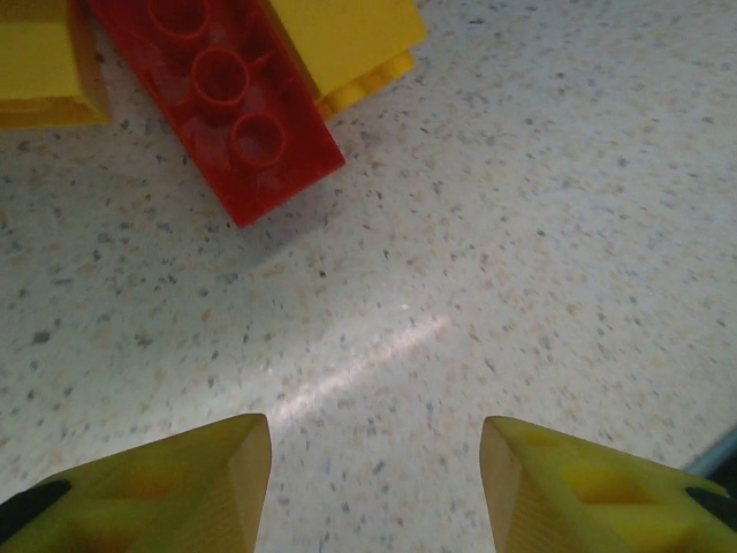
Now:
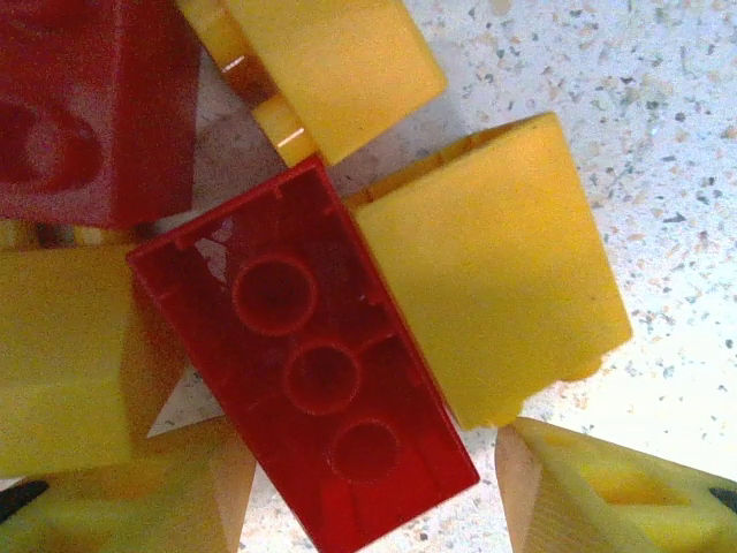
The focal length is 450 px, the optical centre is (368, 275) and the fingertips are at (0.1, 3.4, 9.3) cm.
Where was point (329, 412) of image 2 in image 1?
[228, 101]
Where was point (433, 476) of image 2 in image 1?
[312, 159]
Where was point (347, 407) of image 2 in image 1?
[241, 100]
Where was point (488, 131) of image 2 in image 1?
out of view
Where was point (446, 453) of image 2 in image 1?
[319, 140]
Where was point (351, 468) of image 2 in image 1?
[251, 150]
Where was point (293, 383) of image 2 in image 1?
[198, 77]
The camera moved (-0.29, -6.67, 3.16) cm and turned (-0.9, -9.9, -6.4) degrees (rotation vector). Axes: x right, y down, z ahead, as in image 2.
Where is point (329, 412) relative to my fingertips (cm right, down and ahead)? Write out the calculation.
Match in image 1: (228, 101)
Lens distortion: small
Without the rotation = (228, 101) rotated by (0.9, 9.9, 6.4) degrees = (329, 89)
Parallax in y = 89 - 412 = -323 px
Pixels from centre = 89 - 275 = -186 px
Depth = (focal length * move down - pixels from centre * move ahead) / parallax = (450 * (-6.67) - (-186) * 3.16) / (-323) = (-3001.5 - (-587.76)) / (-323) = -2413.74 / (-323) = 7.5 cm
Right of the camera = (x - centre x) * depth / focal length = (329 - 368) * 7.5 / 450 = -0.7 cm
Down from the camera = (y - centre y) * depth / focal length = (412 - 275) * 7.5 / 450 = 2.3 cm
Offset = (right, down, depth) - fingertips = (-0.7, 2.3, 7.5) - (0.1, 3.4, 9.3) = (-0.8, -1.1, -1.8) cm
Between the fingers? no
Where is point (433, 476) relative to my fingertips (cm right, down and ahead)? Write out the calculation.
Match in image 1: (312, 159)
Lens distortion: small
Without the rotation = (312, 159) rotated by (0.9, 9.9, 6.4) degrees = (403, 151)
Parallax in y = 151 - 476 = -325 px
Pixels from centre = 151 - 275 = -124 px
Depth = (focal length * move down - pixels from centre * move ahead) / parallax = (450 * (-6.67) - (-124) * 3.16) / (-325) = (-3001.5 - (-391.84)) / (-325) = -2609.66 / (-325) = 8.0 cm
Right of the camera = (x - centre x) * depth / focal length = (433 - 368) * 8.0 / 450 = 1.2 cm
Down from the camera = (y - centre y) * depth / focal length = (476 - 275) * 8.0 / 450 = 3.6 cm
Offset = (right, down, depth) - fingertips = (1.2, 3.6, 8.0) - (0.1, 3.4, 9.3) = (1.1, 0.2, -1.3) cm
Between the fingers? yes
